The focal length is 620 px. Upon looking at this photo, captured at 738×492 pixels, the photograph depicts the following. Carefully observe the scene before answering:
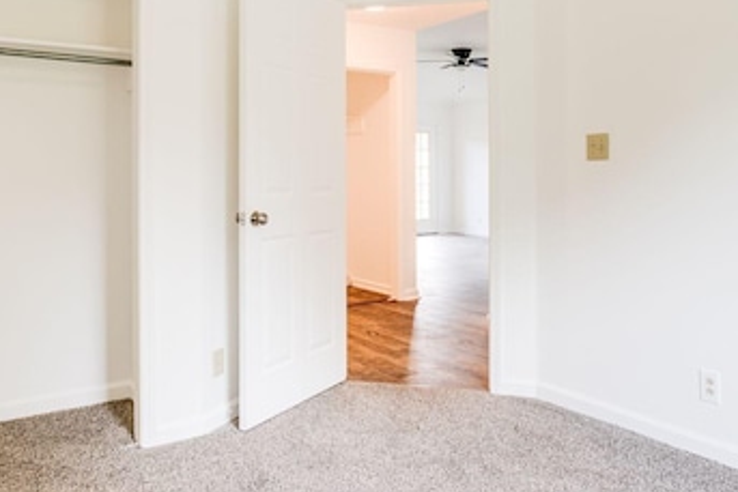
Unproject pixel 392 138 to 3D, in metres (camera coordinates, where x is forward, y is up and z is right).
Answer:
(5.34, 0.96, 0.21)

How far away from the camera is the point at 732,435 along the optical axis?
238cm

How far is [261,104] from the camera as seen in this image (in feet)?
8.86

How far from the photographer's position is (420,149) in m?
10.9

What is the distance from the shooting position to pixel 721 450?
7.91ft

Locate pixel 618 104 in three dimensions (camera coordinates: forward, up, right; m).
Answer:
(2.61, 0.63, 1.10)

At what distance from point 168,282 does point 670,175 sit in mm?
2102

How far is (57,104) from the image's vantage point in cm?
286

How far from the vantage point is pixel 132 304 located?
124 inches

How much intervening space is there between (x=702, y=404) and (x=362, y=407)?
1462 mm

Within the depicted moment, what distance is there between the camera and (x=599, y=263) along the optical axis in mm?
2777

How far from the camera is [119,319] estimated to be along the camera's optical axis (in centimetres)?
314

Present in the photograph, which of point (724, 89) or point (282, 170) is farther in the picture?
point (282, 170)

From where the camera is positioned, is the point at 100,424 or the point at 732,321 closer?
the point at 732,321

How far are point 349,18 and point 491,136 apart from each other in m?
2.31

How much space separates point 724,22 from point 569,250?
1174 mm

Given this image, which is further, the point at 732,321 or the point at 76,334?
the point at 76,334

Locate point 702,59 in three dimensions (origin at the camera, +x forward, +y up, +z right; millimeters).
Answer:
(2297, 737, 1311)

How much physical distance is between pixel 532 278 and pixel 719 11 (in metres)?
1.45

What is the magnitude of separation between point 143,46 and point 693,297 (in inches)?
95.1

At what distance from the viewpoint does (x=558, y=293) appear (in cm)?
298
